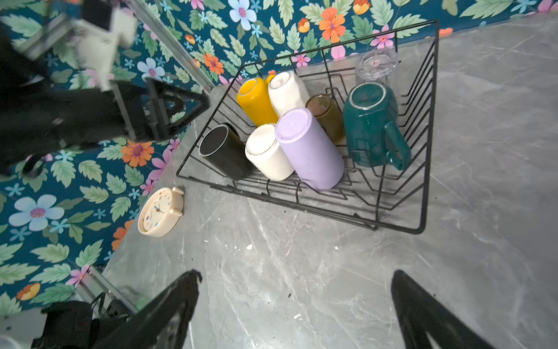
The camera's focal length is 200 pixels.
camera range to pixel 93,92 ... 22 cm
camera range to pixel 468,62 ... 38 cm
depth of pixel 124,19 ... 23 cm
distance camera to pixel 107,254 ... 64 cm
